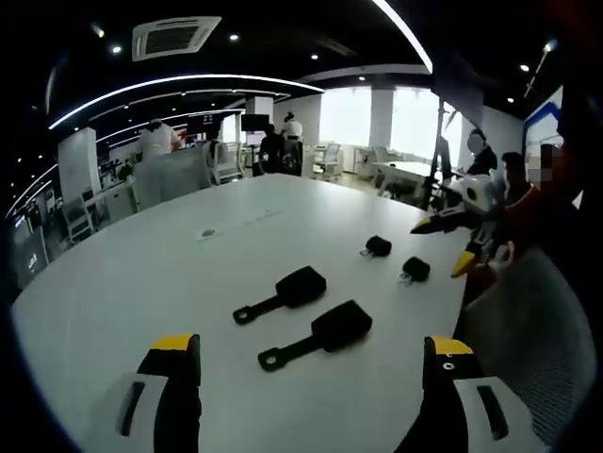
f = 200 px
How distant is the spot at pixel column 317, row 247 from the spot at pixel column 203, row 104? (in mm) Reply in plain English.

Looks like 7923 millimeters.

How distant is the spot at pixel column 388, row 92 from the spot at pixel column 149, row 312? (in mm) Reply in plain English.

Looks like 5765 millimeters.

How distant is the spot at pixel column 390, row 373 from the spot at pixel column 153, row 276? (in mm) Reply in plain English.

Looks like 475 millimeters.

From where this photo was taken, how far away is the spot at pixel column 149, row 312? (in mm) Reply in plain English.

I'd estimate 254 millimeters.

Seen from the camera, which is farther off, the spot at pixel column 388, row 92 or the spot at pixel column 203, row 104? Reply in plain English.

The spot at pixel column 203, row 104 is the farther one.

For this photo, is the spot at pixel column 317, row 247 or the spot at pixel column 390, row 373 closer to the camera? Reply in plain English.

The spot at pixel column 390, row 373 is nearer.

